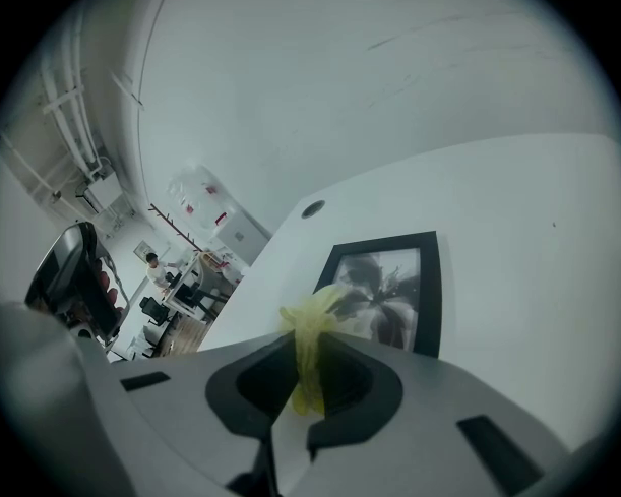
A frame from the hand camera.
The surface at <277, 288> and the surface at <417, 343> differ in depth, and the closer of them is the surface at <417, 343>.
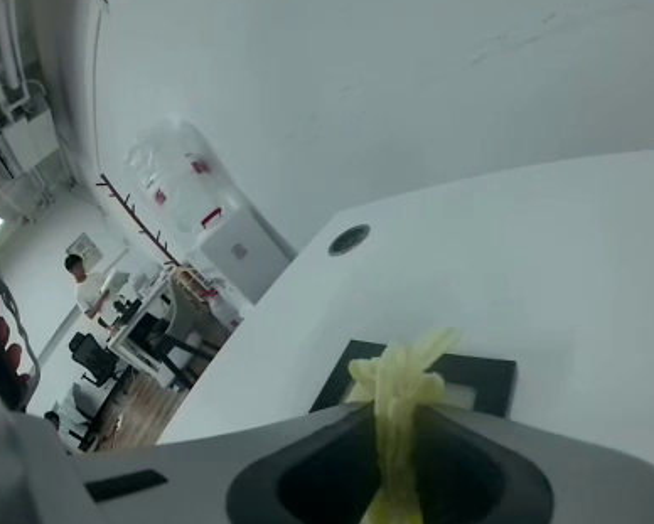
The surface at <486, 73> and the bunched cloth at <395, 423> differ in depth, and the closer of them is the bunched cloth at <395, 423>.
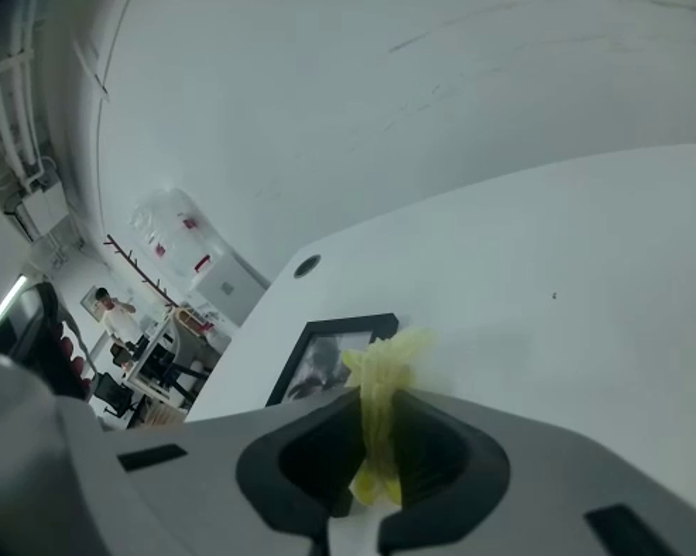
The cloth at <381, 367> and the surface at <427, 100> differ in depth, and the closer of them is the cloth at <381, 367>.
